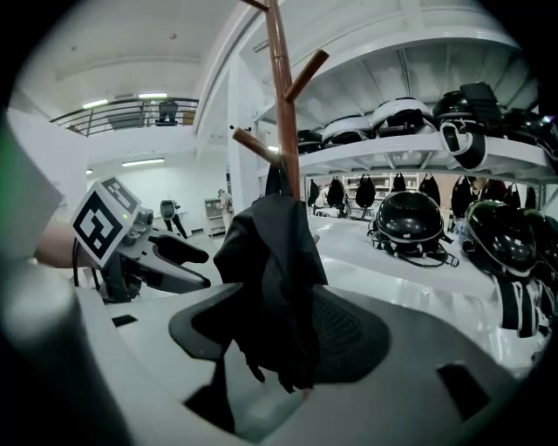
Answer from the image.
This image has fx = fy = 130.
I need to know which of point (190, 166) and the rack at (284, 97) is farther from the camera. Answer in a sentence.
Between point (190, 166) and the rack at (284, 97), the greater distance from the camera belongs to point (190, 166).
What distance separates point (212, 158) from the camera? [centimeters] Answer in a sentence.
The estimated depth of point (212, 158) from the camera is 387.6 cm.
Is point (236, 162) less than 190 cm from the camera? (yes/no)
Yes
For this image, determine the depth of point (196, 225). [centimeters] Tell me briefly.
The distance from the camera to point (196, 225) is 392.2 cm.
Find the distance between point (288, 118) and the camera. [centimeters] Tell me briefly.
From the lens, point (288, 118) is about 18.2 cm away.
